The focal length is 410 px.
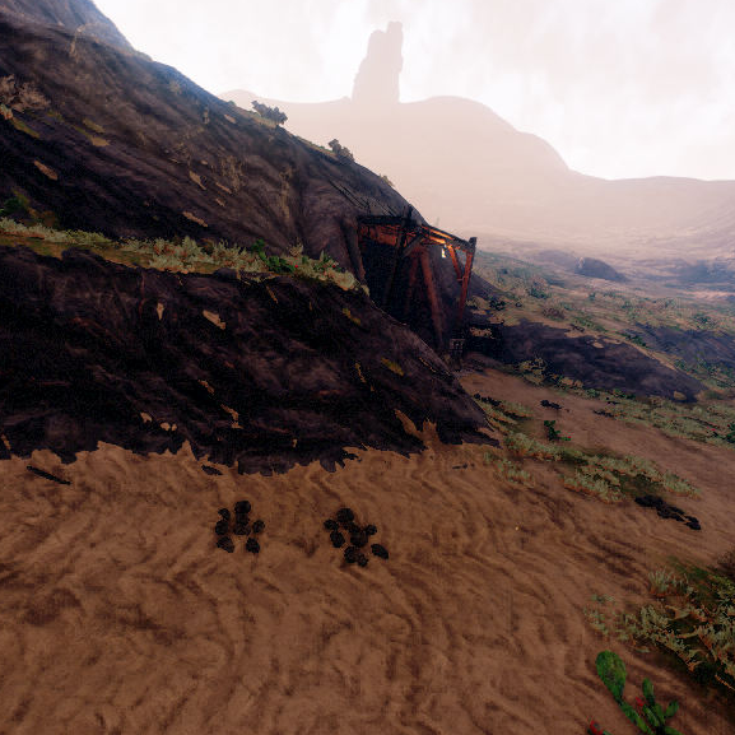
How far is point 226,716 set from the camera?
7.89ft

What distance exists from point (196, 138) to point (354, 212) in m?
5.37

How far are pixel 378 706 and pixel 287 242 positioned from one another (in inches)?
430

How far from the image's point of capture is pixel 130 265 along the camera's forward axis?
227 inches

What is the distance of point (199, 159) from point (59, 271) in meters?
7.86

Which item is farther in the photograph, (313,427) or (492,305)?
(492,305)

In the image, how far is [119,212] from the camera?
7799mm

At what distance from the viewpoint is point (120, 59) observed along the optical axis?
1150cm

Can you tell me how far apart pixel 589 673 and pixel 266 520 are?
303cm

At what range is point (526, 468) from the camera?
686cm

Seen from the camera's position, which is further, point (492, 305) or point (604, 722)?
point (492, 305)

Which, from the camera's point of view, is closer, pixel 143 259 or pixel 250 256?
pixel 143 259

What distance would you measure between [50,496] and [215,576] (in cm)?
166

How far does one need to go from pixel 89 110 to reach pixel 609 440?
14970 millimetres

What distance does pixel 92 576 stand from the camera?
314 centimetres

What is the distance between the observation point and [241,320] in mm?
6344

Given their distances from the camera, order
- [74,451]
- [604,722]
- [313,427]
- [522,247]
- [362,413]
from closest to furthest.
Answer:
[604,722] → [74,451] → [313,427] → [362,413] → [522,247]

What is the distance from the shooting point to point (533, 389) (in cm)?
1450

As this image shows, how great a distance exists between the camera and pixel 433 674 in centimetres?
288

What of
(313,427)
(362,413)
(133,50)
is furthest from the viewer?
(133,50)

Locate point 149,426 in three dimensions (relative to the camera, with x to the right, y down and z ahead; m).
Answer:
(-2.49, 0.67, 4.68)

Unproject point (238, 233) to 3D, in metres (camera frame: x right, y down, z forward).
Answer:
(-3.06, -3.19, 9.74)

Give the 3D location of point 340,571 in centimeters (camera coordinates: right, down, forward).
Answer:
(-25, 188, 376)
